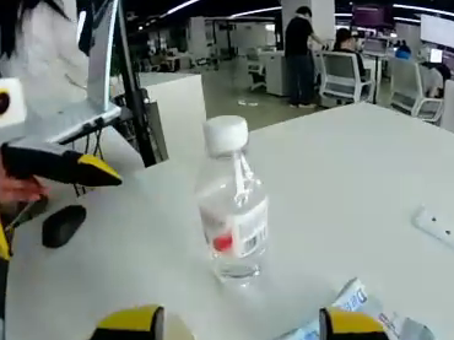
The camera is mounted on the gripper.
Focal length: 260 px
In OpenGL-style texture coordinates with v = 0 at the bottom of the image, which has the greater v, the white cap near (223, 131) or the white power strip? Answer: The white cap.
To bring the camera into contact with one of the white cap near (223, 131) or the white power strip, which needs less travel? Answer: The white cap.
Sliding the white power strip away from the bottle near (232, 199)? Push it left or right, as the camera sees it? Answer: Right.
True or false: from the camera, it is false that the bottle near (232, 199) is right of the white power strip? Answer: True.
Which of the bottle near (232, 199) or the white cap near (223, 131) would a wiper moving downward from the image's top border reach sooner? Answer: The white cap.
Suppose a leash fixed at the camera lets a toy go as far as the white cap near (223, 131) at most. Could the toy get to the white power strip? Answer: No.
